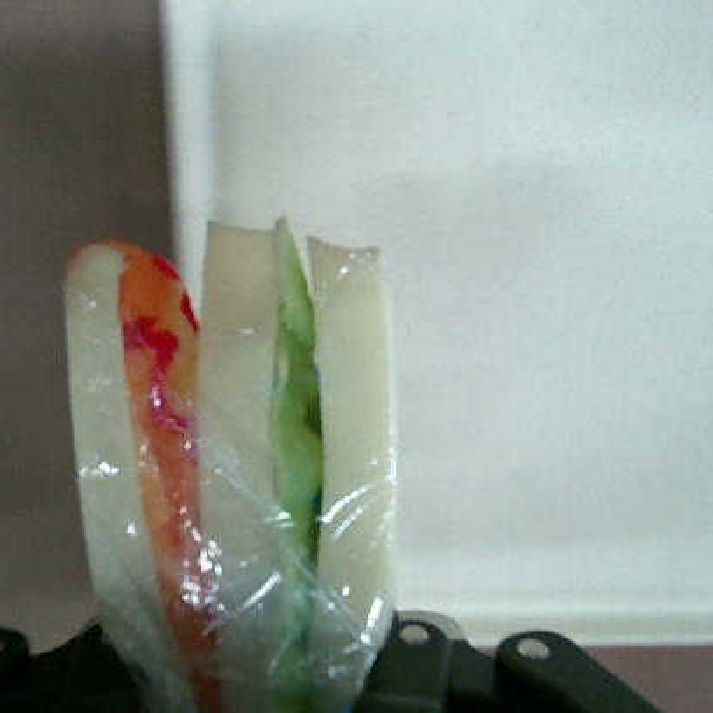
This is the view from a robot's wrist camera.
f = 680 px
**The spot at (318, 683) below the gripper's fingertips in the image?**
Yes.

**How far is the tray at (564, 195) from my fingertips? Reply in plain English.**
The tray at (564, 195) sits 5.3 inches from the gripper's fingertips.

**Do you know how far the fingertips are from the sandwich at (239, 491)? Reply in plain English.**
The straight-line distance between the gripper tips and the sandwich at (239, 491) is 3.0 inches.

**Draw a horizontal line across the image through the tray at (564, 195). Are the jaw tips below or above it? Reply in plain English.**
The jaw tips appear below the tray at (564, 195) in the image.

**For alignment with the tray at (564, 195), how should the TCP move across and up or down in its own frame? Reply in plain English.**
The sideways and vertical offset from the gripper's axis to the tray at (564, 195) is 3.1 inches to the right and 3.7 inches up.

